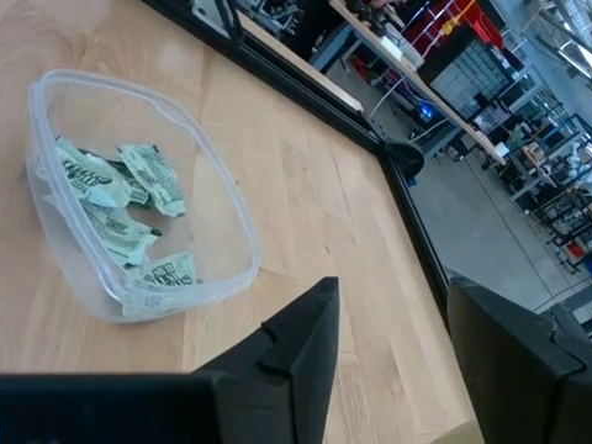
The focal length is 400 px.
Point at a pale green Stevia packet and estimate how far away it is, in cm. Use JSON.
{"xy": [152, 172], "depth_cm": 26.6}
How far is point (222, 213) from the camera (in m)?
0.301
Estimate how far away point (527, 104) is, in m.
4.842
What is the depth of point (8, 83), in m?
0.236
